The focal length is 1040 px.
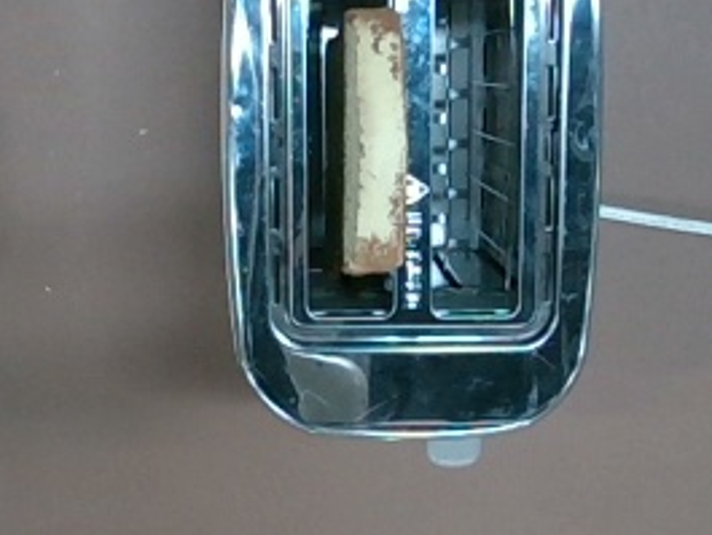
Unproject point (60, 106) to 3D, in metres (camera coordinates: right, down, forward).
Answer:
(-0.173, -0.094, 0.593)

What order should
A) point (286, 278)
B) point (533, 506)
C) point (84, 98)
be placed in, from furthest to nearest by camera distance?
point (533, 506) > point (84, 98) > point (286, 278)

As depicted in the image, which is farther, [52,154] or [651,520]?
[651,520]

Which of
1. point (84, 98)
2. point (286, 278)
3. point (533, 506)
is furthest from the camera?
point (533, 506)

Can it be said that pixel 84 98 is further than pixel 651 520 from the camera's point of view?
No

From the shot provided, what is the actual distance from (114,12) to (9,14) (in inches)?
2.42

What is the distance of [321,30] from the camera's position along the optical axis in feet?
1.424

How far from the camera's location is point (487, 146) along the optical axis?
0.508 meters

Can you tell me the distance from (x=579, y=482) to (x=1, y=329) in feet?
1.183

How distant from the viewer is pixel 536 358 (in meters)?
0.447

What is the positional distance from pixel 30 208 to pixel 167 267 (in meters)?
0.088

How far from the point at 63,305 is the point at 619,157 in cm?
33.8

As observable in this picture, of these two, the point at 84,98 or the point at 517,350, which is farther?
the point at 84,98

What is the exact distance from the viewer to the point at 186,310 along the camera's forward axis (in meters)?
0.618

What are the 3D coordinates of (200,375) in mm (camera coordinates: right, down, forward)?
(-94, 64, 625)

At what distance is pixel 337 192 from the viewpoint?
445 millimetres

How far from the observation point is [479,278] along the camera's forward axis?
512 mm

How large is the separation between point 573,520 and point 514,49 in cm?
32.8

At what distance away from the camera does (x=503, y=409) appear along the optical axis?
451mm

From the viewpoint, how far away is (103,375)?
0.623 meters

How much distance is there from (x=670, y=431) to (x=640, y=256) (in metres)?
0.109

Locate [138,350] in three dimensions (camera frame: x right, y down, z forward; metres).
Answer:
(-0.131, 0.050, 0.621)

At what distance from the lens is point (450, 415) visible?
1.476 feet
